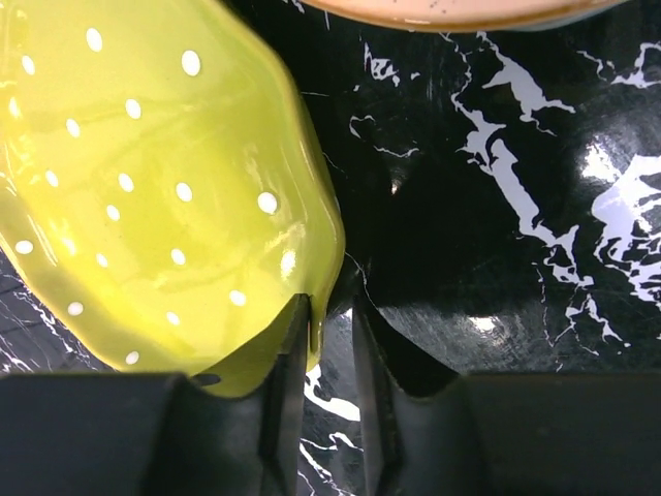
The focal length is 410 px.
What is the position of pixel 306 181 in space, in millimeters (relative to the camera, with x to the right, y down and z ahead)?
(-9, -23, 130)

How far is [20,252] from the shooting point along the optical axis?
0.21 meters

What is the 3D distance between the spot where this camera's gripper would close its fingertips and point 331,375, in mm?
46

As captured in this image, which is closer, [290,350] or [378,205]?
[290,350]

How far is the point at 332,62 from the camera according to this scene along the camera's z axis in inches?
4.73

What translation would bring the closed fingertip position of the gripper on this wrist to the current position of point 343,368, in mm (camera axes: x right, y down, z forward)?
(6, 30, 24)

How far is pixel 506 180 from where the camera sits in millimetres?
114

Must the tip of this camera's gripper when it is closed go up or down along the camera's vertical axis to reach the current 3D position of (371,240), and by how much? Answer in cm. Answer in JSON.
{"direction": "up", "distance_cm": 2.4}

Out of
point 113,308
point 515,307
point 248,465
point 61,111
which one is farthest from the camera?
point 113,308

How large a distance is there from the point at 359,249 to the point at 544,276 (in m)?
0.06

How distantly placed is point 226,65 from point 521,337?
12.8 cm

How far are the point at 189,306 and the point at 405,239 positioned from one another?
4.24 inches

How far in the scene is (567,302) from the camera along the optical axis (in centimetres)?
12.1

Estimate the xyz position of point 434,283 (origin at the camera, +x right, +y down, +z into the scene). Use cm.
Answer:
(3.4, 1.1, 13.7)

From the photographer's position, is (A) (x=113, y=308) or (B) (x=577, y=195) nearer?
(B) (x=577, y=195)

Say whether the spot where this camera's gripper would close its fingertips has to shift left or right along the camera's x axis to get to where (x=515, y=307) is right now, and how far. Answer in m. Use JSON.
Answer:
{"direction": "right", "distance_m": 0.060}

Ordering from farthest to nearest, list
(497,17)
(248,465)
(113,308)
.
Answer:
(113,308), (497,17), (248,465)

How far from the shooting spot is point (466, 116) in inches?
4.36

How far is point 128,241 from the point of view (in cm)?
18.4

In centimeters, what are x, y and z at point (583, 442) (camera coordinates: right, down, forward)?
(1.9, 1.4, 3.0)

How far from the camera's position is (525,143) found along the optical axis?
0.11 meters

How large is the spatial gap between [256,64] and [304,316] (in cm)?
7.9

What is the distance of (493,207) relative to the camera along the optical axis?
11.8cm

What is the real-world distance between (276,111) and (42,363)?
1.016 feet

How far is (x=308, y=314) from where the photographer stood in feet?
0.47

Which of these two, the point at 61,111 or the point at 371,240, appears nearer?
the point at 371,240
